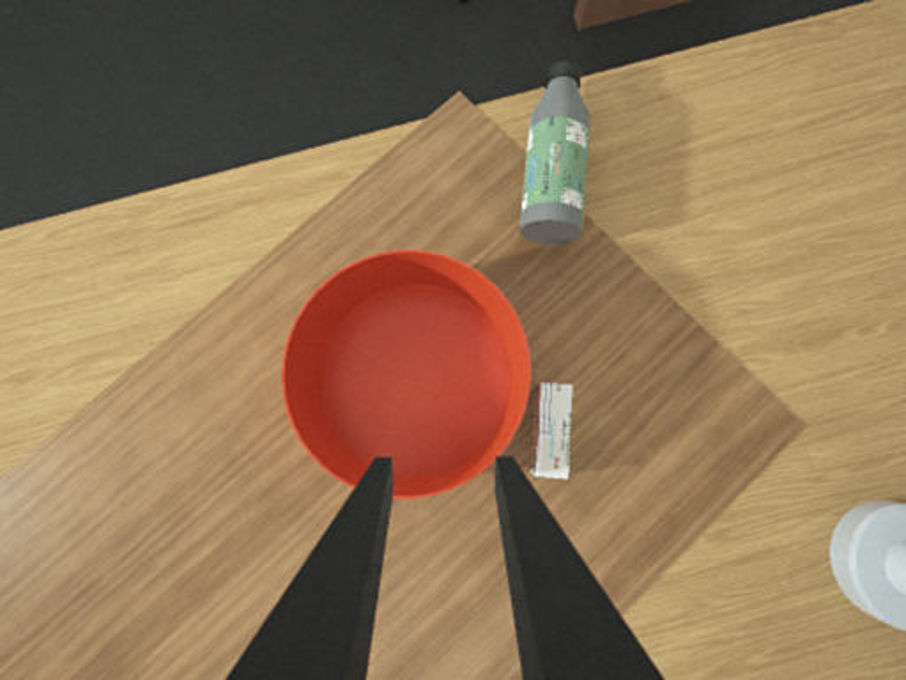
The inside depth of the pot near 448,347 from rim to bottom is 6.8 cm.
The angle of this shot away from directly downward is 10°.
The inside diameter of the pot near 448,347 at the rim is 17.1 cm.
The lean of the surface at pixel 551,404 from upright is 90°.
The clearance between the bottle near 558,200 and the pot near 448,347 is 6.4 cm.
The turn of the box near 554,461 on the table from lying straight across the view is 85°.
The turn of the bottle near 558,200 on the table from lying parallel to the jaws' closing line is 83°.
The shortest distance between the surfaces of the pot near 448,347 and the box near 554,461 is 1.5 cm.
